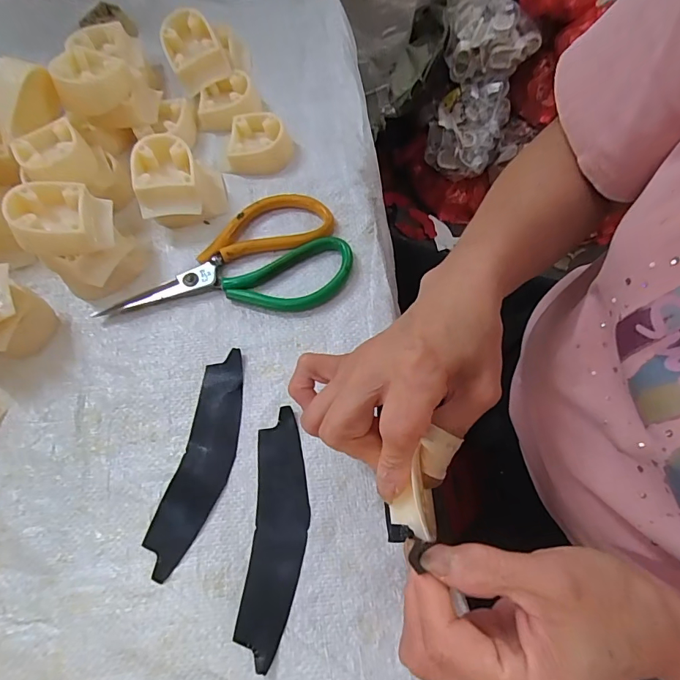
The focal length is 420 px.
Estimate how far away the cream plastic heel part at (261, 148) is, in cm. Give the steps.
Endpoints: (227, 146), (295, 146)
Real span ~ 5.7 cm
Span in pixels = 295 - 227 = 68 px
Depth = focal length * real span / span in pixels = 420 * 5.7 / 68 = 35.2 cm
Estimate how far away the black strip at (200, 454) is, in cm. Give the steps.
Endpoints: (240, 350), (155, 582)
Real span ~ 16.8 cm
Span in pixels = sqrt((240 - 155)**2 + (582 - 350)**2) = 247 px
Depth = focal length * real span / span in pixels = 420 * 16.8 / 247 = 28.6 cm
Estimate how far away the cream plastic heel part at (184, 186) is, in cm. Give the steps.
Endpoints: (131, 184), (224, 184)
Real span ~ 7.2 cm
Span in pixels = 224 - 131 = 93 px
Depth = focal length * real span / span in pixels = 420 * 7.2 / 93 = 32.5 cm
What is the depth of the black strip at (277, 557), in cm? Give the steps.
Endpoints: (292, 410), (259, 674)
Real span ~ 17.1 cm
Span in pixels = sqrt((292 - 259)**2 + (674 - 410)**2) = 266 px
Depth = focal length * real span / span in pixels = 420 * 17.1 / 266 = 27.0 cm
